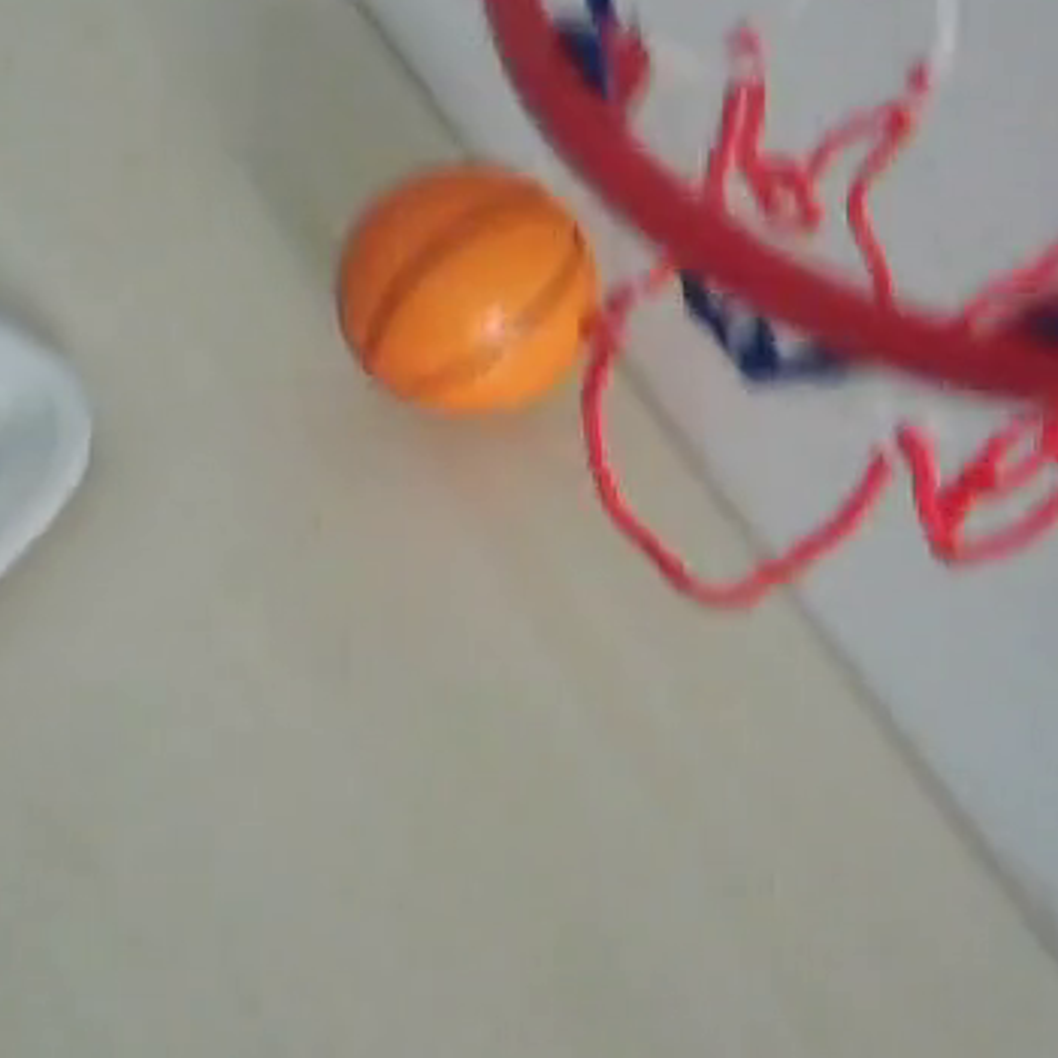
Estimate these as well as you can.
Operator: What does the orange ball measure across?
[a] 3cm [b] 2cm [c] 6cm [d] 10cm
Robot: [c] 6cm
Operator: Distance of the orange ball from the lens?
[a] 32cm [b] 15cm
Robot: [a] 32cm
